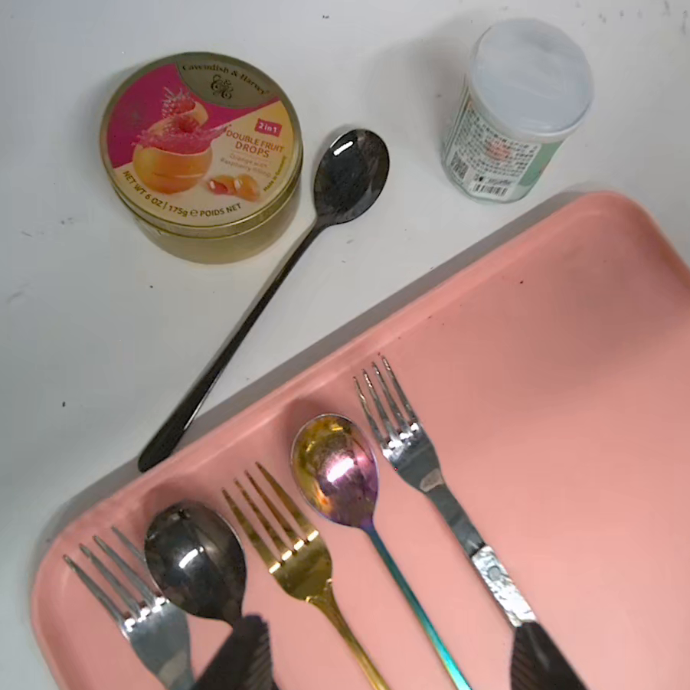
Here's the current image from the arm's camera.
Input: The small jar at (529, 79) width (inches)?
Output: The width across the small jar at (529, 79) works out to 2.3 in.
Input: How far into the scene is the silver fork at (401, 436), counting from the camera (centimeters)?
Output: Looking through the camera, the silver fork at (401, 436) is about 27.1 cm away.
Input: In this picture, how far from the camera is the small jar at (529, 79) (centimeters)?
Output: In this image, the depth of the small jar at (529, 79) is roughly 26.3 cm.
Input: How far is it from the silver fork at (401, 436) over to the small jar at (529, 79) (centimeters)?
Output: In the real scene, the silver fork at (401, 436) and the small jar at (529, 79) are separated by 18.4 cm, point to point.
